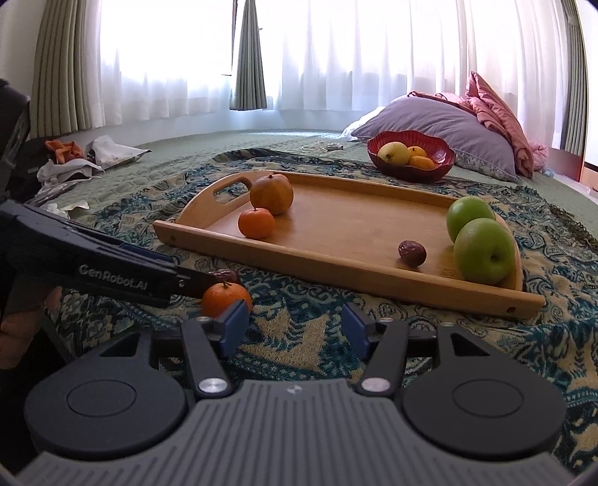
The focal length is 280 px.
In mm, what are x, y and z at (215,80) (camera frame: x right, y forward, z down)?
(-502, 1506, -988)

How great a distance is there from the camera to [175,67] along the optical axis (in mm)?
1195

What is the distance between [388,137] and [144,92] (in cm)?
112.9

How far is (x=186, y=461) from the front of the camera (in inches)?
1.31

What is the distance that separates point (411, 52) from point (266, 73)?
3.161ft

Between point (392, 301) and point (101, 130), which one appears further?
point (101, 130)

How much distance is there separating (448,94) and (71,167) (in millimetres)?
1577

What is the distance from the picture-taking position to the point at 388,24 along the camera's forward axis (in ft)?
4.104

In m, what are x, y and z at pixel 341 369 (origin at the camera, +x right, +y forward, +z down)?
(0.026, 0.144, 0.074)

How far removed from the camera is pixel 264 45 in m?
1.569

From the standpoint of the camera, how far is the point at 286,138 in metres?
1.257

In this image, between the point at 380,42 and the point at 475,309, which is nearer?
the point at 475,309

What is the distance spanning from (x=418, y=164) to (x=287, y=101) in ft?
4.723

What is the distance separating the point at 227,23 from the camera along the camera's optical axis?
4.884 ft

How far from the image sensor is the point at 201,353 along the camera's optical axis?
0.070 meters

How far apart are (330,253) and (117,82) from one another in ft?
4.079

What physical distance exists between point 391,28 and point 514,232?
1604 mm

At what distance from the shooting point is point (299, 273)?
0.724 feet

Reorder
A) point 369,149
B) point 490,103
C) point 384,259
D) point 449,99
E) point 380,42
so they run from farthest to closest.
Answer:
point 380,42
point 449,99
point 490,103
point 369,149
point 384,259

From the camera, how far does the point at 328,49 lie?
1.472 m

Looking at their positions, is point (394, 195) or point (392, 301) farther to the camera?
point (394, 195)

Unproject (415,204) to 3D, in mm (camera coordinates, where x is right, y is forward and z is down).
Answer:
(175, 380, -49)

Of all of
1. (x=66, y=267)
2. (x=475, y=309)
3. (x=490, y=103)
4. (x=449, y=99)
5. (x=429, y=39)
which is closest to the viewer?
(x=66, y=267)
